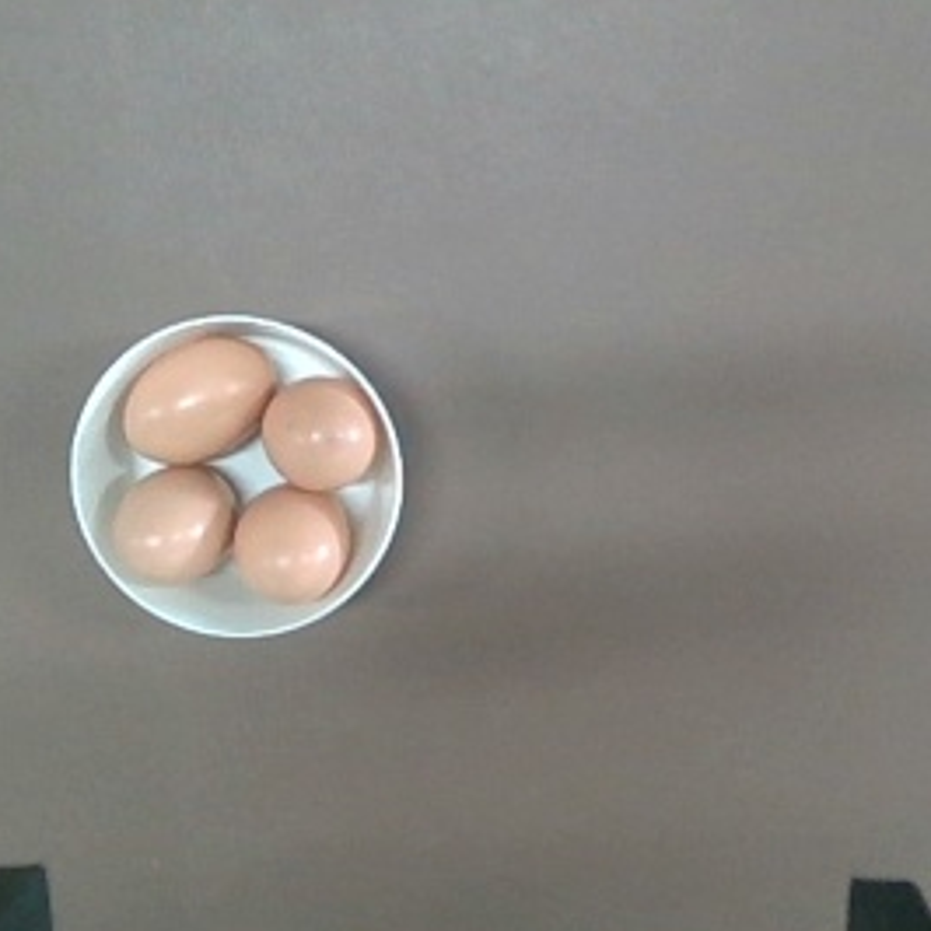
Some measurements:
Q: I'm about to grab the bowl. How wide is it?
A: approx. 0.120 meters
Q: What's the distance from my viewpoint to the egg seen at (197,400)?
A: approx. 0.491 meters
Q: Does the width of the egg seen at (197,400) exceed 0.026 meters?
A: yes
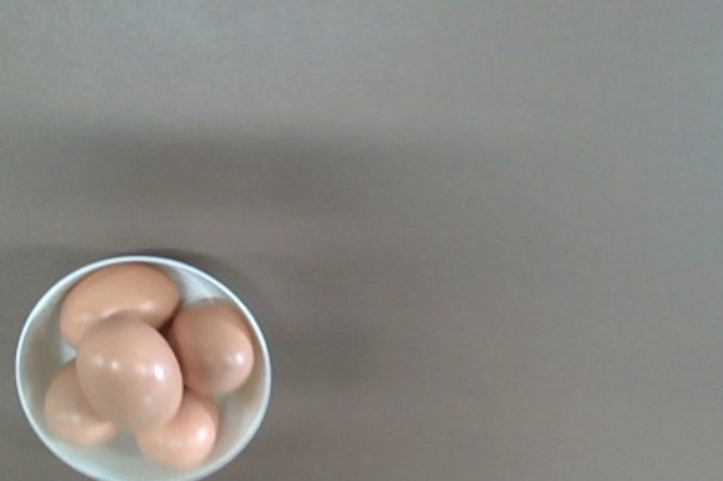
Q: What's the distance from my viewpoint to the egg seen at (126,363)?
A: approx. 0.308 meters
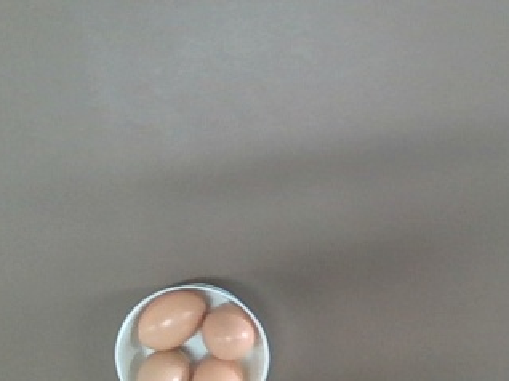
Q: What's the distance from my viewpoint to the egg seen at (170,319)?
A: approx. 0.486 meters
